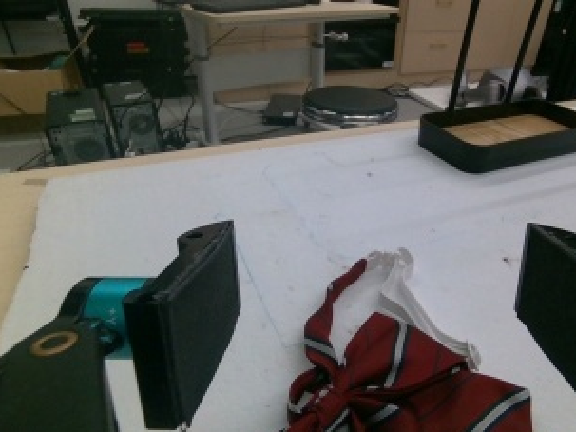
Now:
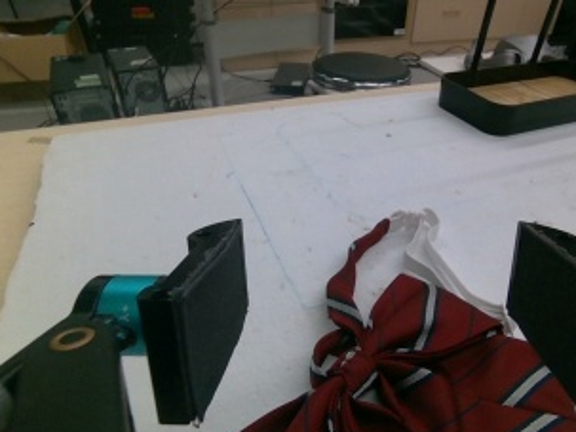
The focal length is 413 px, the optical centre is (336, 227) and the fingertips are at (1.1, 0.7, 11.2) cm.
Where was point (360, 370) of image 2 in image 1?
[332, 407]
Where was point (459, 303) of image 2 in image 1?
[427, 341]
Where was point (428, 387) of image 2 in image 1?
[396, 422]
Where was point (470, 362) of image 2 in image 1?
[436, 398]
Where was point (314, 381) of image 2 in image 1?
[290, 418]
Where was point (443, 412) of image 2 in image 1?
out of view
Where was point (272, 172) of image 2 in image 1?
[258, 212]
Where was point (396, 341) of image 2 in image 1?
[367, 379]
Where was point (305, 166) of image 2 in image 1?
[289, 206]
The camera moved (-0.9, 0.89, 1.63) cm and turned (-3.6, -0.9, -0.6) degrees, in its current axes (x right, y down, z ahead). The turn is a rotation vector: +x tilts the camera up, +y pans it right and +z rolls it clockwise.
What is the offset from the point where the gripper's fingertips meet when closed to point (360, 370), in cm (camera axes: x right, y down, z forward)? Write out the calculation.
Match in image 1: (332, 407)
Lens distortion: small
Without the rotation = (332, 407) rotated by (3.6, 0.9, 0.6) degrees = (337, 377)
Parallax in x = 337 - 360 = -23 px
Pixels from centre = 337 - 336 = 1 px
Depth = (focal length × move right - pixels from centre × move ahead) / parallax = (413 × (-0.9) - 1 × 1.63) / (-23) = (-371.7 - 1.63) / (-23) = -373.33 / (-23) = 16.2 cm
Right of the camera = (x - centre x) × depth / focal length = (360 - 336) × 16.2 / 413 = 0.9 cm
Down from the camera = (y - centre y) × depth / focal length = (370 - 227) × 16.2 / 413 = 5.6 cm
Offset = (right, down, depth) - fingertips = (0.9, 5.6, 16.2) - (1.1, 0.7, 11.2) = (-0.2, 4.9, 5.0) cm
Would the fingertips close on that exact spot? no
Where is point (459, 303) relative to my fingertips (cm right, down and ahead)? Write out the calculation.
Match in image 1: (427, 341)
Lens distortion: small
Without the rotation = (427, 341) rotated by (3.6, 0.9, 0.6) degrees = (431, 315)
Parallax in x = 431 - 459 = -28 px
Pixels from centre = 431 - 336 = 95 px
Depth = (focal length × move right - pixels from centre × move ahead) / parallax = (413 × (-0.9) - 95 × 1.63) / (-28) = (-371.7 - 154.85) / (-28) = -526.55 / (-28) = 18.8 cm
Right of the camera = (x - centre x) × depth / focal length = (459 - 336) × 18.8 / 413 = 5.6 cm
Down from the camera = (y - centre y) × depth / focal length = (303 - 227) × 18.8 / 413 = 3.5 cm
Offset = (right, down, depth) - fingertips = (5.6, 3.5, 18.8) - (1.1, 0.7, 11.2) = (4.5, 2.8, 7.6) cm
Would the fingertips close on that exact spot? no
